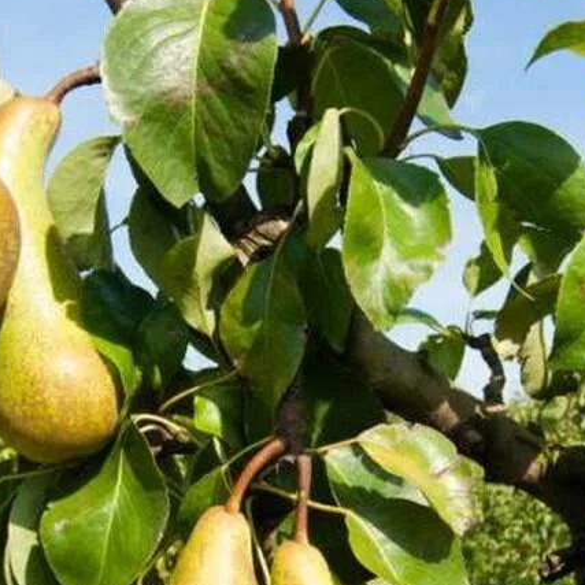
The pear stem near column 302, row 499 — how wide is it in reality?

0.004 meters

Depth reading at the leaf near column 192, row 82?

0.604 meters

Estimate the physical length of the pear stem near column 302, row 499 from the picture.

0.029 meters

Quick check: how far is the leaf near column 192, row 82 from the pear stem near column 302, row 499?

0.143 meters

depth from camera for the pear stem near column 302, row 499

0.602 meters

